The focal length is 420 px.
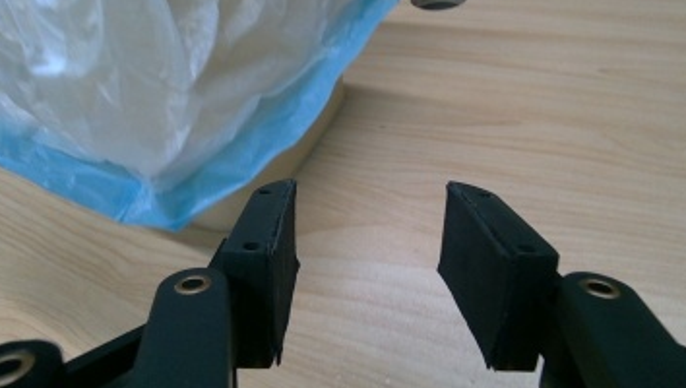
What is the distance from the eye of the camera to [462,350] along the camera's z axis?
0.580 feet

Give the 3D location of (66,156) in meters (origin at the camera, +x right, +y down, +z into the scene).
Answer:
(-0.117, -0.016, 0.174)

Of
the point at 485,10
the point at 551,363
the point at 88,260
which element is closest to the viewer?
the point at 551,363

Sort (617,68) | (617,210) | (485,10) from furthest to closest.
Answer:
(485,10)
(617,68)
(617,210)

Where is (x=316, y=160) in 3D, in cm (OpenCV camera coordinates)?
(-1.6, -2.1, 26.0)

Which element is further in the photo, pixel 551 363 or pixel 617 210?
pixel 617 210

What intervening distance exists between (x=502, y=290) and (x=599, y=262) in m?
0.15

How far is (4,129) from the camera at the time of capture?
0.597ft

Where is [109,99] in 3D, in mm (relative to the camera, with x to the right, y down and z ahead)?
(-79, -32, 139)

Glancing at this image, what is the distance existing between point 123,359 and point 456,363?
14.3 centimetres

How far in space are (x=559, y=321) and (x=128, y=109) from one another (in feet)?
0.45

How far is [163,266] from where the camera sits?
0.23m

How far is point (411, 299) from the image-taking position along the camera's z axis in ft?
0.64

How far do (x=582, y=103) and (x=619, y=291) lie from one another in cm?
22.8

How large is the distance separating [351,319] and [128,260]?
0.13m

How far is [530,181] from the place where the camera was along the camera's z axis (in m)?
0.23

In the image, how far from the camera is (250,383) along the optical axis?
18.0cm

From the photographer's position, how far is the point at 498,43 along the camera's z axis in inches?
12.21

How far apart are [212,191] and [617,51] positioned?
0.28 metres

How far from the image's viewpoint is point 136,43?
0.429 ft

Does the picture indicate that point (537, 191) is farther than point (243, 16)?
Yes

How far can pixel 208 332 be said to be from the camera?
0.06m

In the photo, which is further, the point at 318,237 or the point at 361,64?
the point at 361,64
